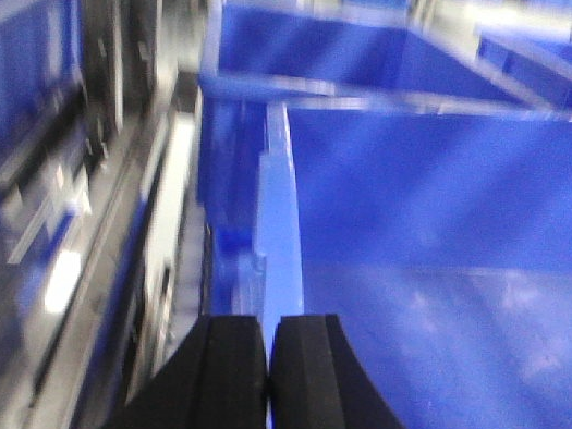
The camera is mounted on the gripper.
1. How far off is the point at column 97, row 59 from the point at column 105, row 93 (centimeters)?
Roughly 4.9 cm.
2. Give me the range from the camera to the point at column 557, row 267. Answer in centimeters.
Roughly 55.4 cm.
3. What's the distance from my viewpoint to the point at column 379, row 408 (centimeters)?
Roughly 8.4 cm.
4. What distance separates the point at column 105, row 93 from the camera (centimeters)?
Roughly 78.9 cm.
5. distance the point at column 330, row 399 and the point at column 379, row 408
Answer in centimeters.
Roughly 0.8 cm.
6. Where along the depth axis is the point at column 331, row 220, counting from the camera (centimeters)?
Roughly 51.8 cm.
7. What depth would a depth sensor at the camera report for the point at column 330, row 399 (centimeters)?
Roughly 8.6 cm.
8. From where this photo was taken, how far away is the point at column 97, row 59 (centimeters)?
Roughly 77.1 cm.
